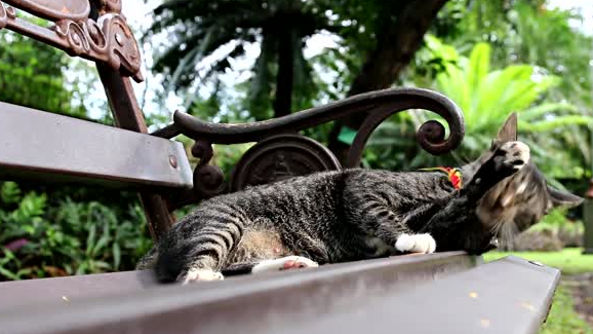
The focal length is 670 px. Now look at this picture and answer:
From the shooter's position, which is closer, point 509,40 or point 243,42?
point 243,42

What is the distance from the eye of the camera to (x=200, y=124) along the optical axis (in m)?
1.86

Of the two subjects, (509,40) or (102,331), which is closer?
(102,331)

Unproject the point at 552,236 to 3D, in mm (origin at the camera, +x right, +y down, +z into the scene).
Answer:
(4571, 1246, 11960)

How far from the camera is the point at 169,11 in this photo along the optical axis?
6682 mm

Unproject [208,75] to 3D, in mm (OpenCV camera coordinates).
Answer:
(-950, -989, 7287)

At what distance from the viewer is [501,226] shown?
5.73 feet

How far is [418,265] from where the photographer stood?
82cm

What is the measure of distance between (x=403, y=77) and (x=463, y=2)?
2.68 ft

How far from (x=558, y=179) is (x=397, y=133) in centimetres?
767

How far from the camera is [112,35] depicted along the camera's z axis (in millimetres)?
1778

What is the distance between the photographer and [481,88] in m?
9.54

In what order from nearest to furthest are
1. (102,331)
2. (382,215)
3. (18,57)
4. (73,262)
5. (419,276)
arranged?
(102,331) → (419,276) → (382,215) → (73,262) → (18,57)

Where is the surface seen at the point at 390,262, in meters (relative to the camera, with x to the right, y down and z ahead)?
(0.11, 0.12, 0.82)

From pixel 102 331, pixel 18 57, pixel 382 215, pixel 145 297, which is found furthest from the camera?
pixel 18 57

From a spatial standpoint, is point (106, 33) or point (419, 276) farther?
point (106, 33)

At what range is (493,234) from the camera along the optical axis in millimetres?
1605

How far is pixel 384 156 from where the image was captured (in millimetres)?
9485

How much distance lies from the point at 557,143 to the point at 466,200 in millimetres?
15059

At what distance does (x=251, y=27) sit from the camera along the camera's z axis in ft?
22.5

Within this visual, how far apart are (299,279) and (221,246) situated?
1.01 metres

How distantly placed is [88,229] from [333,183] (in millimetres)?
2360

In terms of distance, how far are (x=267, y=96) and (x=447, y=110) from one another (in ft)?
18.2
